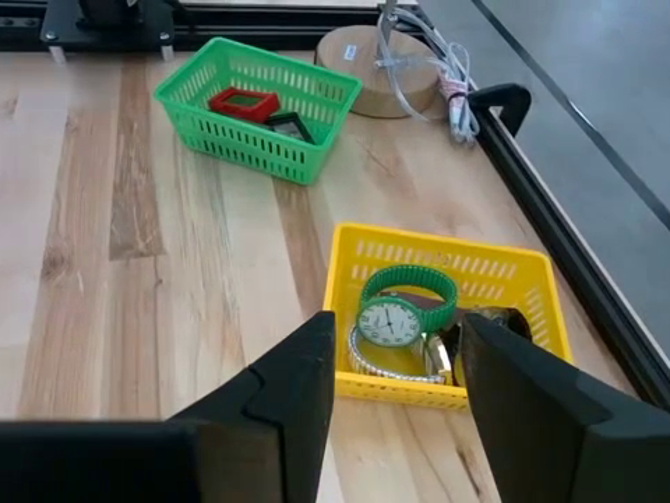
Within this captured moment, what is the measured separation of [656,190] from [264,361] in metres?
2.424

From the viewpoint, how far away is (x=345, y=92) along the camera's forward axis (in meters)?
0.433

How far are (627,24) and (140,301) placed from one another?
3823 millimetres

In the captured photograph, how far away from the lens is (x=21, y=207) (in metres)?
0.363

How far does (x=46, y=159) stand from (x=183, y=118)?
0.405ft

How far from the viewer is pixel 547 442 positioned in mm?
66

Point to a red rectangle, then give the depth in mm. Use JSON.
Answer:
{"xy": [242, 102], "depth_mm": 431}

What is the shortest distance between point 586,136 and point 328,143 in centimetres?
225.3

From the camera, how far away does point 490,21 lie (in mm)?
2812

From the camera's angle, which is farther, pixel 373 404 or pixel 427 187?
pixel 427 187

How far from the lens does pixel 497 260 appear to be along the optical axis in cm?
32.1

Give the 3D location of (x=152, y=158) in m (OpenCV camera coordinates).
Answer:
(-0.161, -0.083, 0.412)

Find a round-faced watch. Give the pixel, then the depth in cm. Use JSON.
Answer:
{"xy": [390, 324], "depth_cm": 28.9}

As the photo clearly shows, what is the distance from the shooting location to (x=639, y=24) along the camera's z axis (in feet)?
10.042

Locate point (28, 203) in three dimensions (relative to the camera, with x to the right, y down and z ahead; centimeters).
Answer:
(-24.0, -3.8, 36.7)

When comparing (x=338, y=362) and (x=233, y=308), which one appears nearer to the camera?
(x=338, y=362)

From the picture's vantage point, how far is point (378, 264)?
0.334m

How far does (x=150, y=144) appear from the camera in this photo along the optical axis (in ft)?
1.389

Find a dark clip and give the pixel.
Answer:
(289, 126)

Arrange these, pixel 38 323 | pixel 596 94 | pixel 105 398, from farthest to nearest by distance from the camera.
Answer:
pixel 596 94 → pixel 38 323 → pixel 105 398
